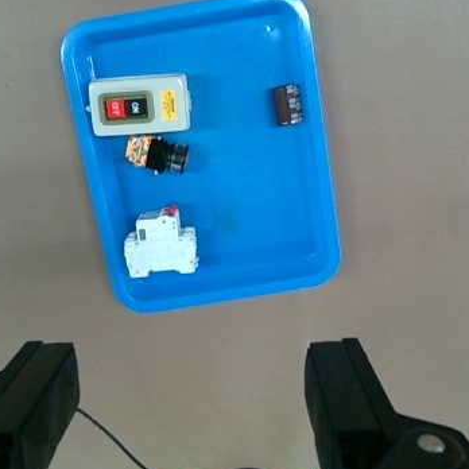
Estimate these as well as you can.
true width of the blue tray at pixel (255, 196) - 260 mm.
